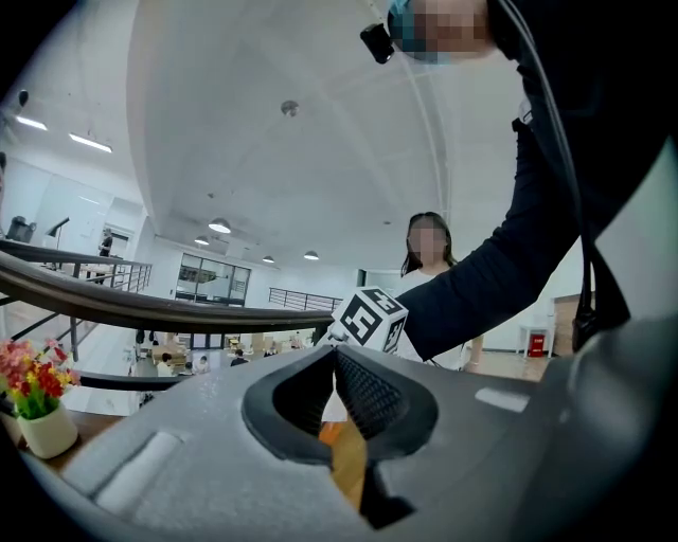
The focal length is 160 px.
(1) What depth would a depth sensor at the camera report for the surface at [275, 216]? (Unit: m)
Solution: Estimated at 5.23 meters.
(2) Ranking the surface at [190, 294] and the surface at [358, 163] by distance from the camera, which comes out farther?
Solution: The surface at [190, 294] is further away.
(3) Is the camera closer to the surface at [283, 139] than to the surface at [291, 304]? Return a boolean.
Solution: true
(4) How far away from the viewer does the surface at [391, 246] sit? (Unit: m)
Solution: 5.46 meters or so.
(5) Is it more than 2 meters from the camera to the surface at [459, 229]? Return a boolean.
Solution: true
